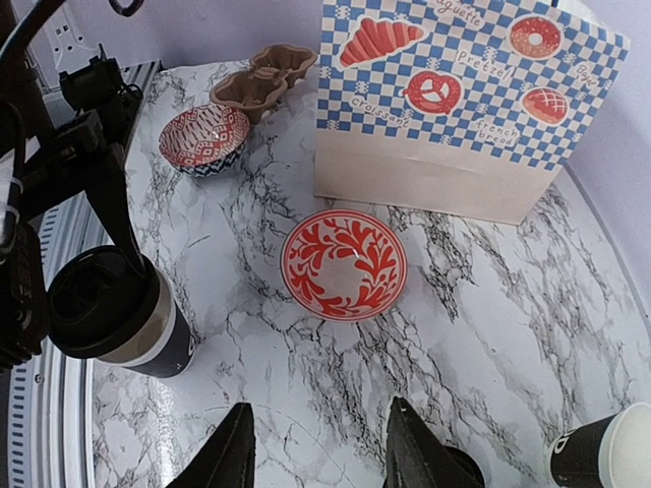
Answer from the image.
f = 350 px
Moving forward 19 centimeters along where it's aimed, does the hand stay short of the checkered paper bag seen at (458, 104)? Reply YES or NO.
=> YES.
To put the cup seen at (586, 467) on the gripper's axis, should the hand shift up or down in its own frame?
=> Move the gripper down.
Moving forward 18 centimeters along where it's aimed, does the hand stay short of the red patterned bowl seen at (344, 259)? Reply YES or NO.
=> YES.
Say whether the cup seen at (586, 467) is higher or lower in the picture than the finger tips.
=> In the picture, the cup seen at (586, 467) appears lower than the finger tips.
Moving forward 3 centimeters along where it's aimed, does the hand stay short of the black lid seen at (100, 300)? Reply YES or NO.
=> YES.
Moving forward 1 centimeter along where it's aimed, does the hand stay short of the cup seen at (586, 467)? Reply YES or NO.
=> YES.
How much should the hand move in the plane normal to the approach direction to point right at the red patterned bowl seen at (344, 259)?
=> It's 2.8 centimeters right and 8.8 centimeters down.
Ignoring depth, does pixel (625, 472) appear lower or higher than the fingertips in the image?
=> Pixel (625, 472) is lower in the image.
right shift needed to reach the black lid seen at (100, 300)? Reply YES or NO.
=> NO.
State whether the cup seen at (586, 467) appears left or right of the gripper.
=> I'm going with right.
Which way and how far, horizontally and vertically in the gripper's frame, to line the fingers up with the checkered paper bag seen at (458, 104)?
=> It's 13.4 centimeters right and 7.5 centimeters up.
